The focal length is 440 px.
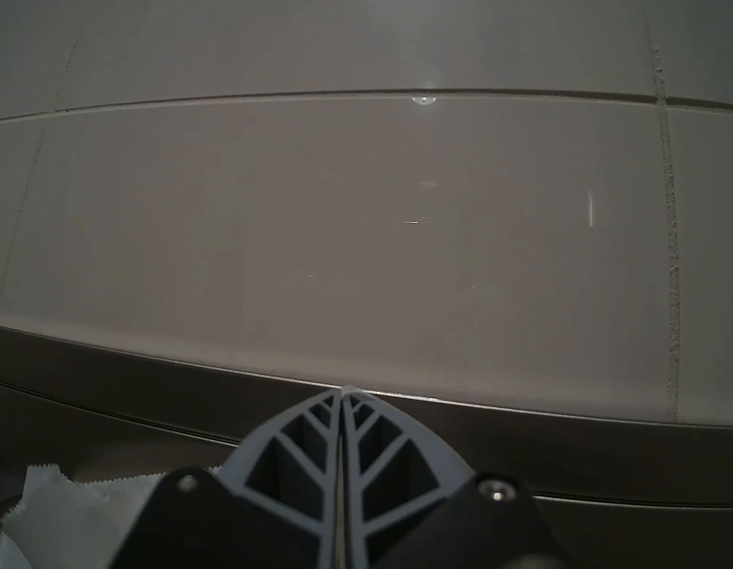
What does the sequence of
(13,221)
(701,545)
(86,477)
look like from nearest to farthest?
(701,545), (86,477), (13,221)

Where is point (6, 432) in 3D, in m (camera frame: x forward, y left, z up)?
(0.174, 0.167, -0.069)

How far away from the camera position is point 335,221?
17.2 cm

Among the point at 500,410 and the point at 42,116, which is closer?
the point at 500,410

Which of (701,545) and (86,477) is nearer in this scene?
(701,545)

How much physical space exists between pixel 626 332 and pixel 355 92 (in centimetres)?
14.1

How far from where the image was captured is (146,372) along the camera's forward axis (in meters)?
0.168

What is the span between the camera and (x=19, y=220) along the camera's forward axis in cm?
20.3

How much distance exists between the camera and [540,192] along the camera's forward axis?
0.160 meters

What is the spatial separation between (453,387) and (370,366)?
3.0 centimetres

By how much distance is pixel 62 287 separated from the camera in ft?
0.623

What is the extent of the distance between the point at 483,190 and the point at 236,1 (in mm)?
160

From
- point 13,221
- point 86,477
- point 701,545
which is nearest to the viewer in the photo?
point 701,545

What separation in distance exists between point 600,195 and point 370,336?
0.099m

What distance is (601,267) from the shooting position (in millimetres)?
151

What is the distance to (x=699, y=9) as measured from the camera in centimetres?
16.2

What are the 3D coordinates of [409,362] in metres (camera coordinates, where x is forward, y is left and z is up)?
(0.157, -0.016, -0.028)

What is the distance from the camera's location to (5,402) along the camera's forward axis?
17.7 centimetres

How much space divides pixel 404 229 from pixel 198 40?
0.147 metres

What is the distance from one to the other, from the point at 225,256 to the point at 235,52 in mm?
102

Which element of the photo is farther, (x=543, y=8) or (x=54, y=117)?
(x=54, y=117)

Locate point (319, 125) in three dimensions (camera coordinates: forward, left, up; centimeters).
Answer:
(18.1, 2.0, 6.8)

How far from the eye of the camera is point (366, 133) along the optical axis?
0.580 ft
